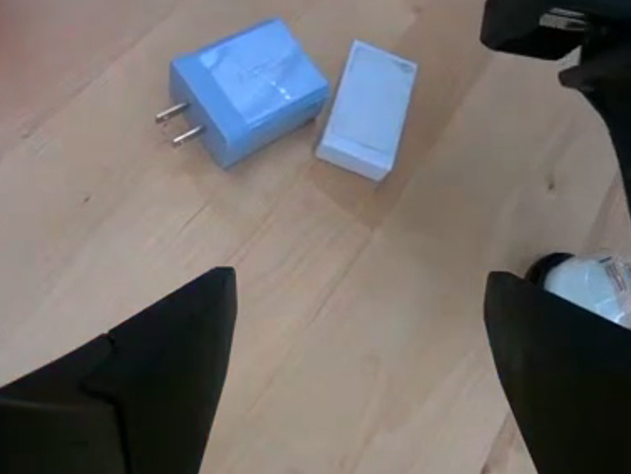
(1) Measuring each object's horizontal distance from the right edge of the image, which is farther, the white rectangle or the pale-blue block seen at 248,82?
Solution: The pale-blue block.
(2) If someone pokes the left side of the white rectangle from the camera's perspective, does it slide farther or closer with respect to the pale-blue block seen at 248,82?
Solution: Farther.
